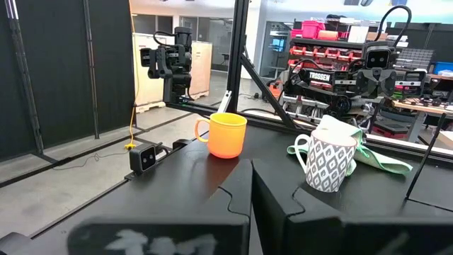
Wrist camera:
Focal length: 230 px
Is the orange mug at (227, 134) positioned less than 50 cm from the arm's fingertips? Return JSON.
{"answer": true}
